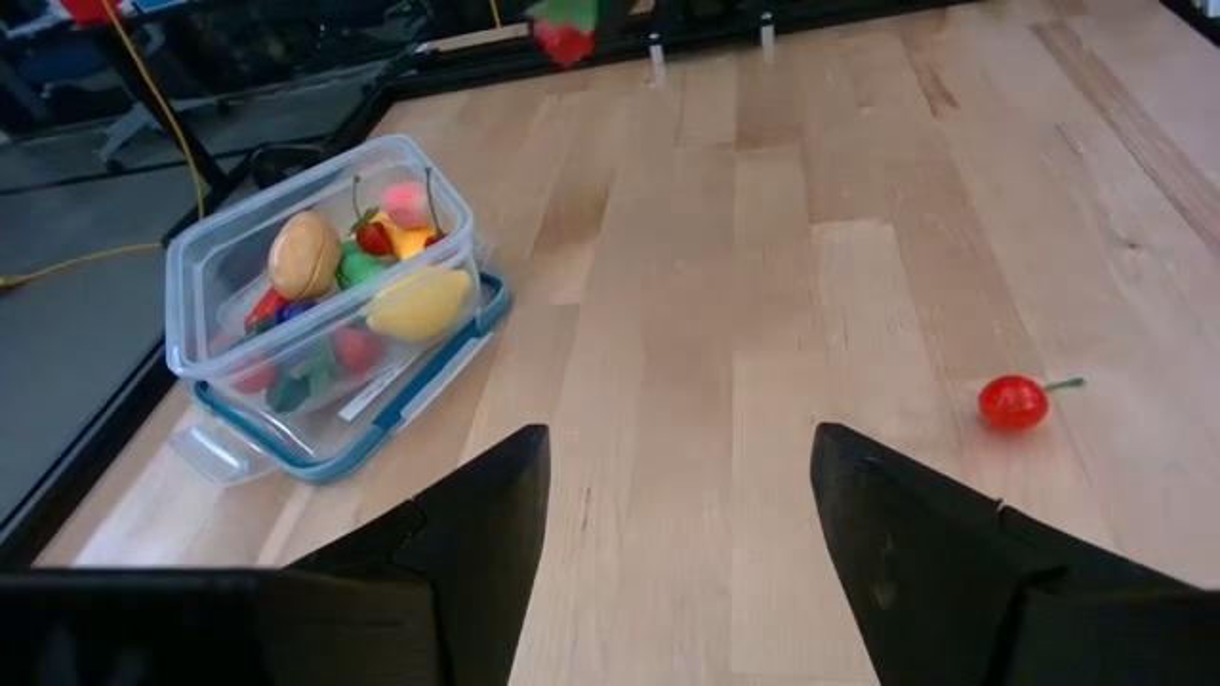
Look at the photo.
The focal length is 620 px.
1. After a horizontal flip (left swapped with right), which half of the image would the yellow lemon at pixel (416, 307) be in, left or right?
A. right B. left
A. right
2. Numbering the items starting from the image's right edge, which gets number 1, the small toy cherry at pixel (1015, 401) or the yellow lemon?
A. the yellow lemon B. the small toy cherry
B. the small toy cherry
